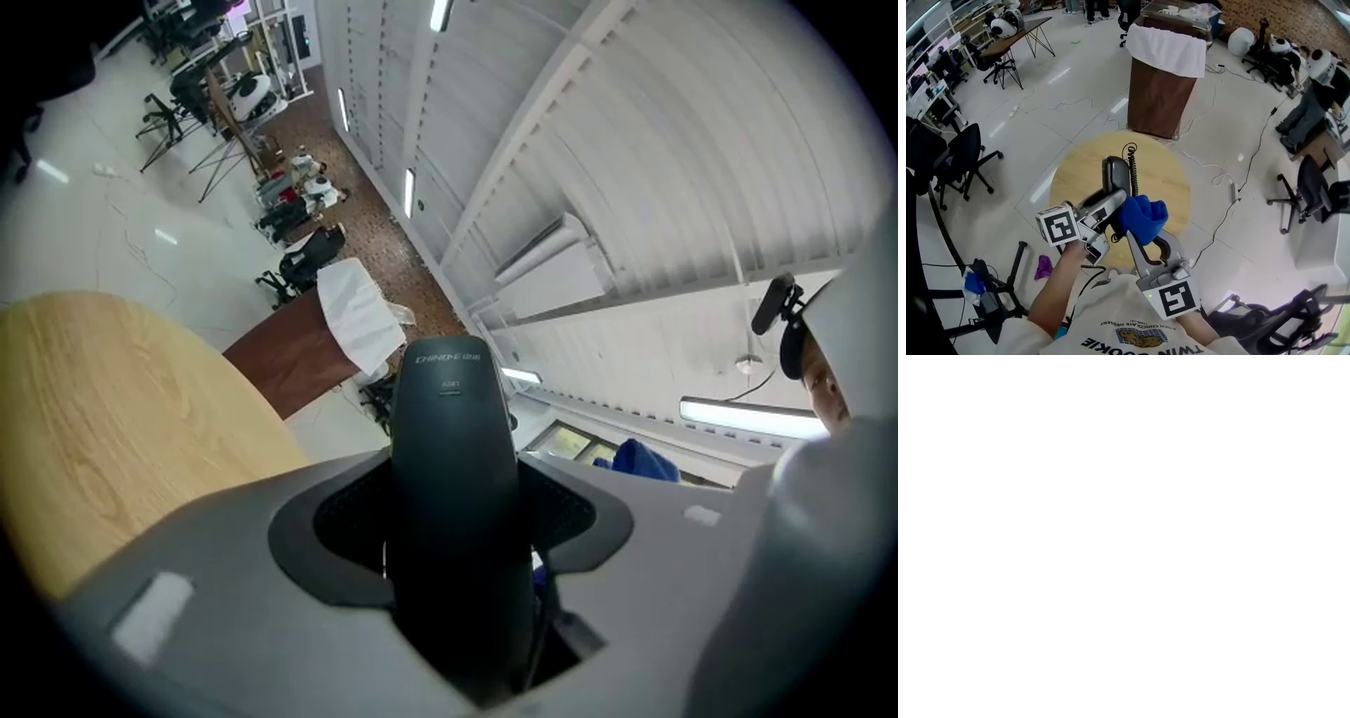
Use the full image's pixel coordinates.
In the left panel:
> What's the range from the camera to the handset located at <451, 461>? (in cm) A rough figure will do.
About 9 cm.
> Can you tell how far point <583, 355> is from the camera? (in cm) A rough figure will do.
About 246 cm.
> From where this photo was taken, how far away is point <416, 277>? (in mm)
About 4195 mm.
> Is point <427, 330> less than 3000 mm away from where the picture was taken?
No.
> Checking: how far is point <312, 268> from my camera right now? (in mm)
About 1999 mm.
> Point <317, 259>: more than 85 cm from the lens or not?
Yes.
